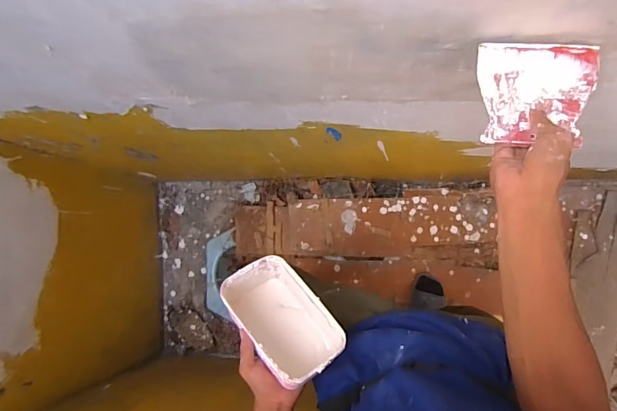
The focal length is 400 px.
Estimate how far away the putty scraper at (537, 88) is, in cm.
42.7
